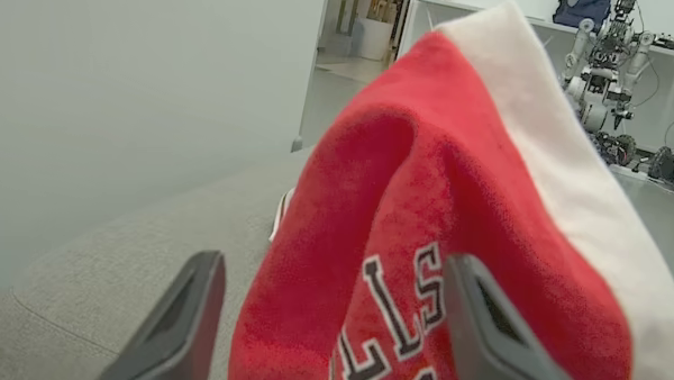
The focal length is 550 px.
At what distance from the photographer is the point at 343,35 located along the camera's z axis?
5252 mm

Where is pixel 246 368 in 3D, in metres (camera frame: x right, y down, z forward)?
(-0.023, 0.046, 0.137)

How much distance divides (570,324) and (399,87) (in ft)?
0.195

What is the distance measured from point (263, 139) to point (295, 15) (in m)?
0.286

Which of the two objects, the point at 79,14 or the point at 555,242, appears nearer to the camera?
the point at 555,242

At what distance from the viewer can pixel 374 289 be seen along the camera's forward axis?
10.1cm

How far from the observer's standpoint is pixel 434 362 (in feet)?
0.342

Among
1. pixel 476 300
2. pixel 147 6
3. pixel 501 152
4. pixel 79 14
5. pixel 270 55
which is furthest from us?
pixel 270 55

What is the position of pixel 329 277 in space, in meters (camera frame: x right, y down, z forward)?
(-0.001, 0.020, 0.126)

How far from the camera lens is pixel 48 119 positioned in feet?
2.388

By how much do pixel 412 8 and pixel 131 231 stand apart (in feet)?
13.507

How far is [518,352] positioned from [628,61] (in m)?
3.791

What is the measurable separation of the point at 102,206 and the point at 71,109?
175mm

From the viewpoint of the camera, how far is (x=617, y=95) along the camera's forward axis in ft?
10.910

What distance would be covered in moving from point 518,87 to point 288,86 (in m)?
1.235

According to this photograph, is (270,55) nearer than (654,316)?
No

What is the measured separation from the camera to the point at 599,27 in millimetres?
3623

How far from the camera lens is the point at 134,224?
0.534 metres

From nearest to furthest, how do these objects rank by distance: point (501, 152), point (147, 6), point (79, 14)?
point (501, 152) → point (79, 14) → point (147, 6)

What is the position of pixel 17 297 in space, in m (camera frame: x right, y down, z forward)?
(-0.258, 0.086, 0.427)

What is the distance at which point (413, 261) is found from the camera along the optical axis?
0.337ft

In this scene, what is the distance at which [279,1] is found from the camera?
118.7 centimetres

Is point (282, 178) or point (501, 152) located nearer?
point (501, 152)
